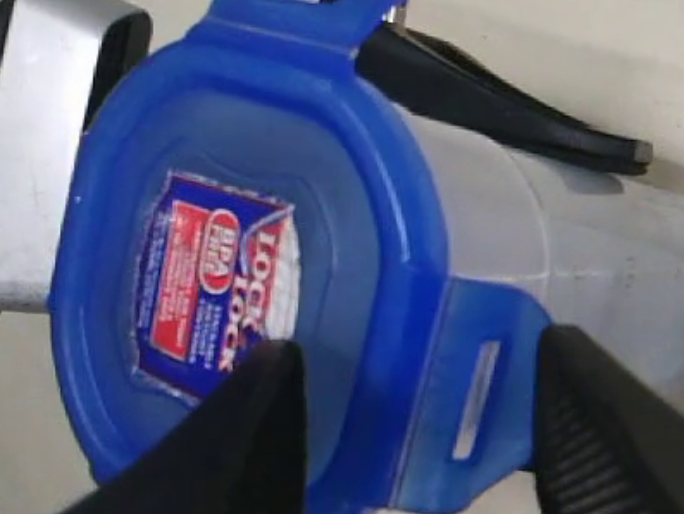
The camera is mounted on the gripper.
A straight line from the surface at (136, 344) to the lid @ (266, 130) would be 2 inches long.
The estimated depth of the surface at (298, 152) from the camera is 5 inches.
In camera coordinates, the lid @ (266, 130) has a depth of 5 inches.
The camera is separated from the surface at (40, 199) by 8 inches.
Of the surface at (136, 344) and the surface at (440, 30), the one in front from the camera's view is the surface at (136, 344).
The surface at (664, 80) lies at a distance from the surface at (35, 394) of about 15 inches.
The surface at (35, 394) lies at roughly 20 inches from the camera.
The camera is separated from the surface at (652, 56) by 11 inches.
